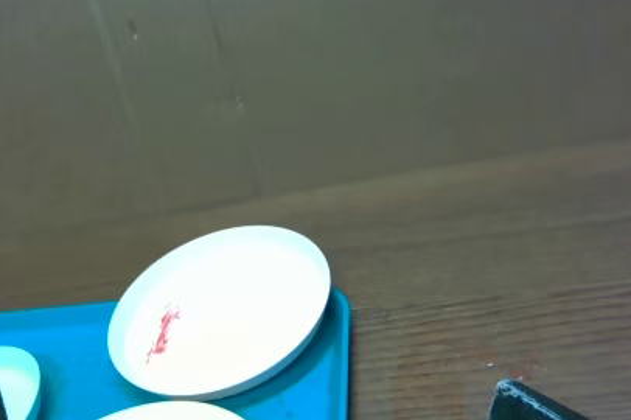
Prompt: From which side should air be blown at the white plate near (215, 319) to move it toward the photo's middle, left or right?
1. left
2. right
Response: 1

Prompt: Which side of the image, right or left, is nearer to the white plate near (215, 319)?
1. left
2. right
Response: 1

